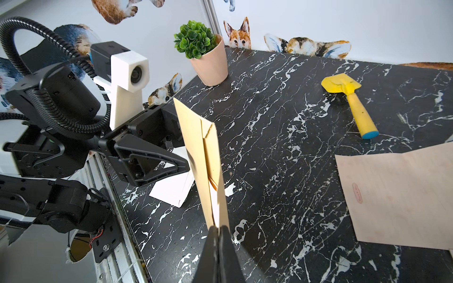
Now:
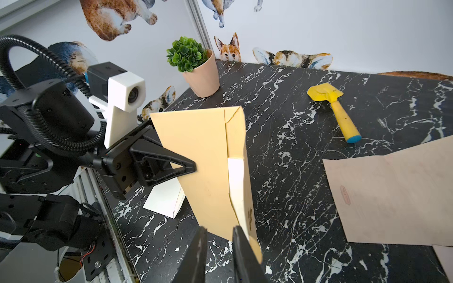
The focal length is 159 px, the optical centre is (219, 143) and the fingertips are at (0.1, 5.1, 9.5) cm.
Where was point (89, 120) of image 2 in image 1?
[95, 104]
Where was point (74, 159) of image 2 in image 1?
[84, 142]
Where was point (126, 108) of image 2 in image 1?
[129, 87]
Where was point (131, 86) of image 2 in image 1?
[133, 64]
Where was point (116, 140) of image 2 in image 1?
[121, 122]
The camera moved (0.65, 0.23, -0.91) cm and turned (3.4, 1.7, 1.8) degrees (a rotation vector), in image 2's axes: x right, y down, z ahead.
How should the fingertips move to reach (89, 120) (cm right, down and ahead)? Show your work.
Match in image 1: (95, 104)
Lens distortion: small
With the camera's turn undone = (95, 104) rotated by (-3.4, -1.7, -1.8) degrees = (88, 117)
Shift in y = 117 − 120 = -3 px, too small to triangulate
Depth ≈ 20.5 cm
Right of the camera ≈ -16.9 cm
Down from the camera ≈ -2.8 cm
From the fingertips = (right, down, depth) − fingertips = (-16.9, -2.8, 20.5) − (0.1, 5.1, 9.5) = (-17.0, -7.9, 11.0) cm
Between the fingers? no
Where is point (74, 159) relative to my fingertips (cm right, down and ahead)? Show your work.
Match in image 1: (84, 142)
Lens distortion: small
With the camera's turn undone = (84, 142) rotated by (-3.4, -1.7, -1.8) degrees = (76, 156)
Shift in y = 156 − 159 = -3 px, too small to triangulate
Depth ≈ 22.1 cm
Right of the camera = (x − centre x) × depth / focal length = (74 − 219) × 22.1 / 159 = -20.2 cm
Down from the camera = (y − centre y) × depth / focal length = (159 − 143) × 22.1 / 159 = 2.2 cm
From the fingertips = (right, down, depth) − fingertips = (-20.2, 2.2, 22.1) − (0.1, 5.1, 9.5) = (-20.3, -2.9, 12.6) cm
Between the fingers? no
